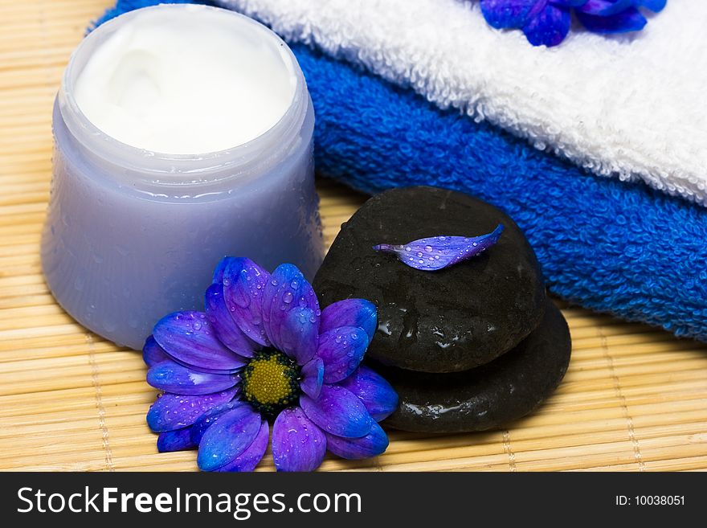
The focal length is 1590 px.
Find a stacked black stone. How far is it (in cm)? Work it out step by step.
Pixel: (449, 312)
Edges: (365, 203), (526, 413)
Span in the image = √((526 − 365)² + (413 − 203)²) = 265 px
True span ≈ 6.5 cm
Distance from the camera = focal length × true span ÷ span in the image = 1590 × 6.5 ÷ 265 = 39.0 cm
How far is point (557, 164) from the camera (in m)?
0.414
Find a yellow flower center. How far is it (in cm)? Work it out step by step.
Pixel: (271, 381)
Edges: (267, 413), (274, 349)
Span in the image = √((274 − 267)² + (413 − 349)²) = 64 px
True span ≈ 1.6 cm
Distance from the camera = focal length × true span ÷ span in the image = 1590 × 1.6 ÷ 64 = 39.8 cm
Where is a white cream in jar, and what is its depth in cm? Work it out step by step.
Pixel: (186, 83)
Edges: (75, 84), (296, 79)
Span in the image = √((296 − 75)² + (84 − 79)²) = 221 px
True span ≈ 5.7 cm
Distance from the camera = focal length × true span ÷ span in the image = 1590 × 5.7 ÷ 221 = 41.0 cm
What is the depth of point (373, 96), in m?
0.424
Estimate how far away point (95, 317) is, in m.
0.412
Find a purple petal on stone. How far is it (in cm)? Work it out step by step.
Pixel: (440, 248)
Edges: (375, 248), (503, 229)
Span in the image = √((503 − 375)² + (248 − 229)²) = 129 px
True span ≈ 3.1 cm
Distance from the camera = focal length × true span ÷ span in the image = 1590 × 3.1 ÷ 129 = 38.2 cm
